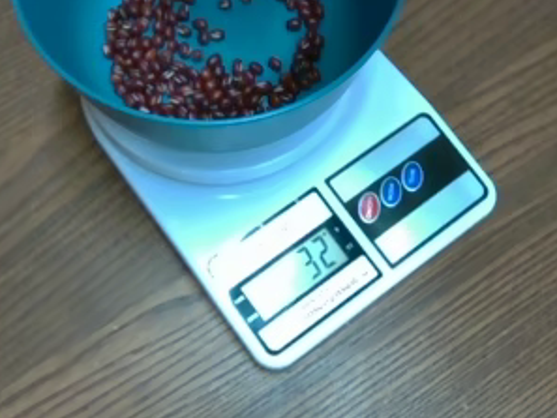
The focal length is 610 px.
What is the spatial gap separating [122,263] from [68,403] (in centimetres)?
7.4

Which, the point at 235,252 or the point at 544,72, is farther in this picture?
the point at 544,72

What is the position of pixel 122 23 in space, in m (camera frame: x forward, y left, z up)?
(0.308, 0.078, 0.092)

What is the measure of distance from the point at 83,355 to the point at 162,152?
107 mm

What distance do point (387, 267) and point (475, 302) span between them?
5.2 cm

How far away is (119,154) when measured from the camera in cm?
31.1

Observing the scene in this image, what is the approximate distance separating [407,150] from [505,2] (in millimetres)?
134

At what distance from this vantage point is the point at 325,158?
0.313 meters

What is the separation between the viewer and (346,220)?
1.002ft

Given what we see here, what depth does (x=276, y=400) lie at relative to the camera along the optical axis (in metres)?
0.290

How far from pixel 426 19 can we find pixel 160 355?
0.816 feet

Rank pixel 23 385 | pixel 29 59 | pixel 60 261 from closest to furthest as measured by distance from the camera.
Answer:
pixel 23 385
pixel 60 261
pixel 29 59

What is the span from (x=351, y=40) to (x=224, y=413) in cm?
19.1

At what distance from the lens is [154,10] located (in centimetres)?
31.3

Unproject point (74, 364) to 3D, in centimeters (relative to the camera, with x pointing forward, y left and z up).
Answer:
(29.4, 10.0, -7.6)

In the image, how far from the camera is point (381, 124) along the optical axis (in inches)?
12.64

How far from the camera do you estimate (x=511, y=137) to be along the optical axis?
345mm

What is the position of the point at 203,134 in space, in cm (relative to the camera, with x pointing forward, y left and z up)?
(25.4, 3.1, 3.1)

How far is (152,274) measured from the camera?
0.312m

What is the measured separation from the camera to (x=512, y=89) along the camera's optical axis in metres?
0.356

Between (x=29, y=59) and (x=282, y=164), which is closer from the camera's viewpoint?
(x=282, y=164)

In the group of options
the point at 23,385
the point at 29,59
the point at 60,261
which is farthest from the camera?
the point at 29,59
